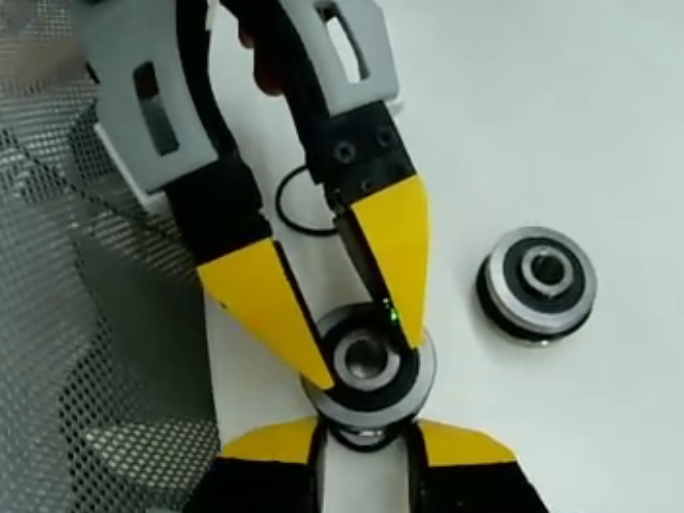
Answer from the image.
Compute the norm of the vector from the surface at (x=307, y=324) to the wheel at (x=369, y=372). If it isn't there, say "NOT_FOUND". 2.9 centimetres
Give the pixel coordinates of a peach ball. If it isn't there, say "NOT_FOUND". NOT_FOUND
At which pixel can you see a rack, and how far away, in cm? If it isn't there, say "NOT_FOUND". NOT_FOUND
